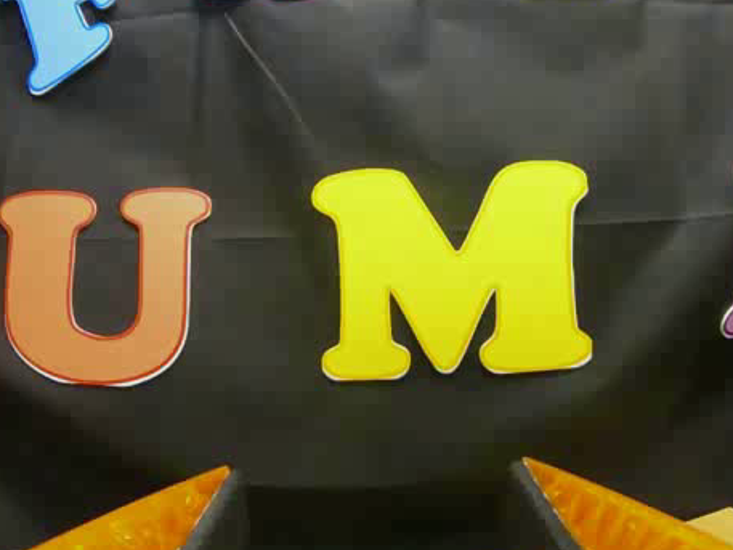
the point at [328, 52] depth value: 21.4 in.
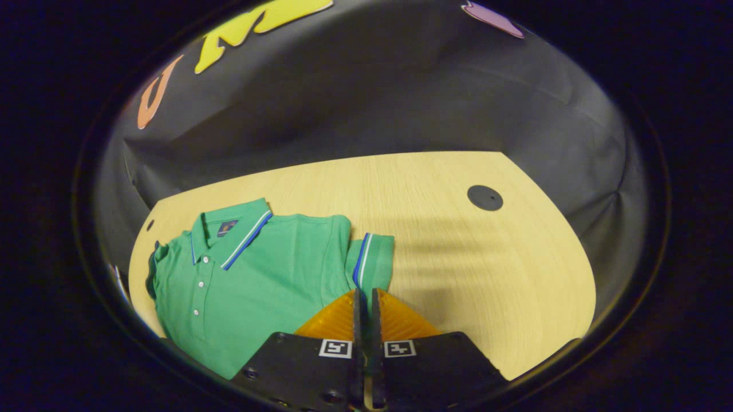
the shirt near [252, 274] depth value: 5.7 in.
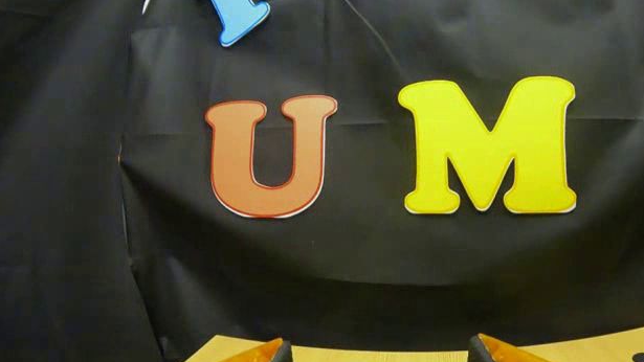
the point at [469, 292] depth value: 21.5 in.
